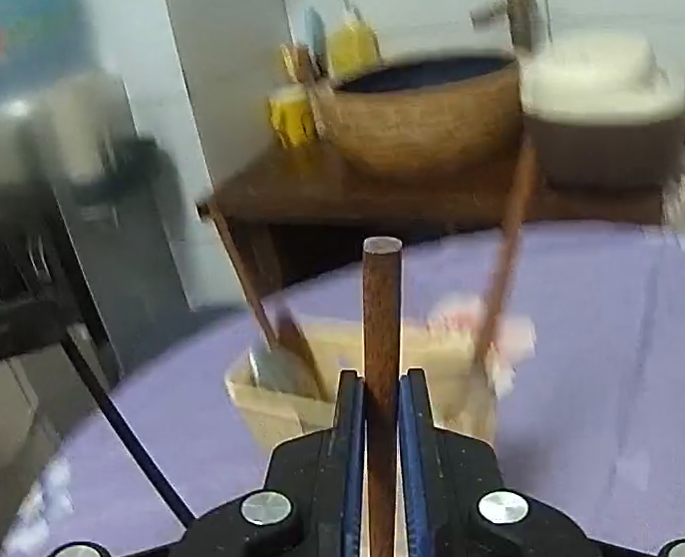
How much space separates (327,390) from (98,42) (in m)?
0.97

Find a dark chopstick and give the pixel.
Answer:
(135, 443)

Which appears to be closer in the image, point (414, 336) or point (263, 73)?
point (414, 336)

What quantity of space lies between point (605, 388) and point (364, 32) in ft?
3.22

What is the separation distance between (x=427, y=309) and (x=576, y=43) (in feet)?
1.64

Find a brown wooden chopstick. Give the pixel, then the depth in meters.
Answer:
(381, 308), 0.136 meters

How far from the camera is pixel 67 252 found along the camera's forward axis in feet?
3.38

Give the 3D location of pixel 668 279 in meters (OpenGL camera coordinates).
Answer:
(0.328, -0.006, -0.559)

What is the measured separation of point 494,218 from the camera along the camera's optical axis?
86.2 centimetres

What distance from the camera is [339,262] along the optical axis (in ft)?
4.31

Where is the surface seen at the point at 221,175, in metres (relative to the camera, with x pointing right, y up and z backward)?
(-0.235, 0.198, -1.166)

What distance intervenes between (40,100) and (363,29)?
0.68 meters

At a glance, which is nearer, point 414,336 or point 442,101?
point 414,336

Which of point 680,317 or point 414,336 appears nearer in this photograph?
point 414,336

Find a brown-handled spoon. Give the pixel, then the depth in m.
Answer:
(279, 338), 0.379 m

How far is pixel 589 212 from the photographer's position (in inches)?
31.21

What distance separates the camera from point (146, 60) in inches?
41.29

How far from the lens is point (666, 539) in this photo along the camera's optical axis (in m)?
0.34

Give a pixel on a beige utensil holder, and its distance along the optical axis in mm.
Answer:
(267, 403), 331 mm

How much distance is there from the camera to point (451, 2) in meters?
1.16

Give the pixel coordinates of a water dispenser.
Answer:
[10,9]

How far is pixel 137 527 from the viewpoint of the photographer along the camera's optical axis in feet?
1.48
